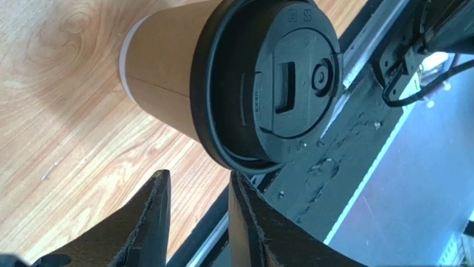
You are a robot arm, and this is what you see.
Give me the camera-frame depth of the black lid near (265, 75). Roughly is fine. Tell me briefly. 17 centimetres.
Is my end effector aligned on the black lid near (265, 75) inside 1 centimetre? No.
